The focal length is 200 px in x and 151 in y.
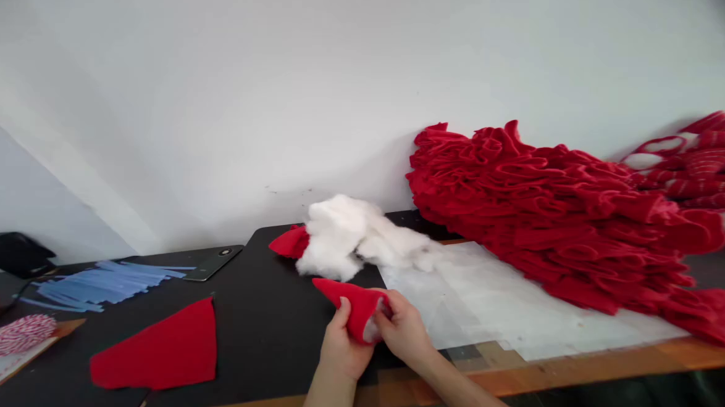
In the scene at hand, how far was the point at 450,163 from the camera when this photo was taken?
1.615ft

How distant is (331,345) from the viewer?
237 millimetres

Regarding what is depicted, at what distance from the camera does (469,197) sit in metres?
0.45

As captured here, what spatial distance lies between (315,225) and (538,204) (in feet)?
1.34

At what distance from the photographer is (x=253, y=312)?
455mm

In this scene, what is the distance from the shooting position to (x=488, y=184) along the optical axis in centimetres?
41.2

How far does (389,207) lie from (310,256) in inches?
16.15

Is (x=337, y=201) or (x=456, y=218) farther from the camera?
(x=456, y=218)

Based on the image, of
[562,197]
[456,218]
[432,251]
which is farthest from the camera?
[456,218]

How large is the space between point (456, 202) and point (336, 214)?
291 millimetres

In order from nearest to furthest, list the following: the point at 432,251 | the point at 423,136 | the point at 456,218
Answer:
the point at 432,251
the point at 456,218
the point at 423,136

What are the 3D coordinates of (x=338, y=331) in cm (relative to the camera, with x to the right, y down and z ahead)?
(-3.2, 22.7, 24.5)

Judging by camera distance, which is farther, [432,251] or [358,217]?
[432,251]

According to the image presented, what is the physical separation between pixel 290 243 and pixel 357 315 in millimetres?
322

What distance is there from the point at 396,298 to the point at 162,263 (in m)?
0.70

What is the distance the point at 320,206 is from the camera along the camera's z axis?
0.44m

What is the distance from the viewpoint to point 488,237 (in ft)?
1.57

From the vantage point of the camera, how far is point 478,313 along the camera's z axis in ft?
1.14

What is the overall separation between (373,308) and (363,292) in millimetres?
29

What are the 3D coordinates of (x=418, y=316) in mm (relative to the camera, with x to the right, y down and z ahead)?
(76, 205, 266)

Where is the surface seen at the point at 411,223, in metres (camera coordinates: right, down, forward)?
(0.163, 0.093, 0.692)

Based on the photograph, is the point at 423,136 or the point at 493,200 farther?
the point at 423,136

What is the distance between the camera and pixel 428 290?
400mm
